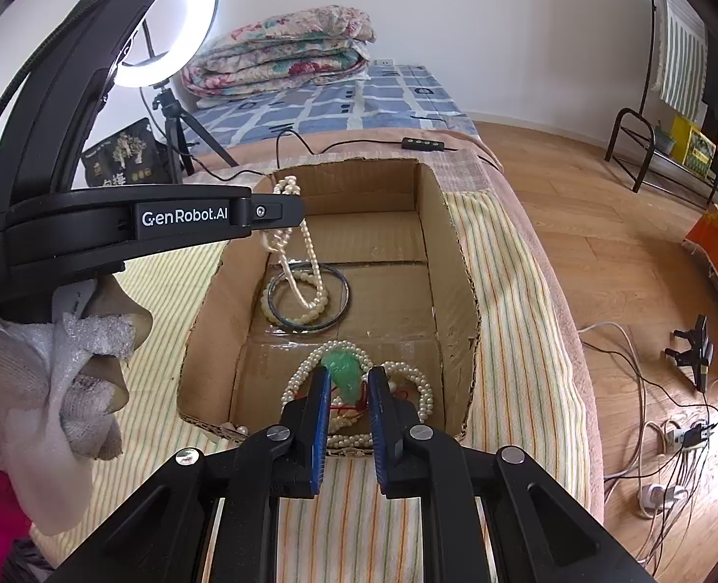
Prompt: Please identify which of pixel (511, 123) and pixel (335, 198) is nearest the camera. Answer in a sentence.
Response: Pixel (335, 198) is nearer.

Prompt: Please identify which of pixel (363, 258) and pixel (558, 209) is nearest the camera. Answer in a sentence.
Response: Pixel (363, 258) is nearer.

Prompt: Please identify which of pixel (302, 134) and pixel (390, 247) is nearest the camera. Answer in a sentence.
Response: Pixel (390, 247) is nearer.

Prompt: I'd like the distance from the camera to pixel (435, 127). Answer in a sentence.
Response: The camera is 53.2 cm from pixel (435, 127).

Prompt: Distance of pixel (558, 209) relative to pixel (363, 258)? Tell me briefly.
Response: ~93.0 cm

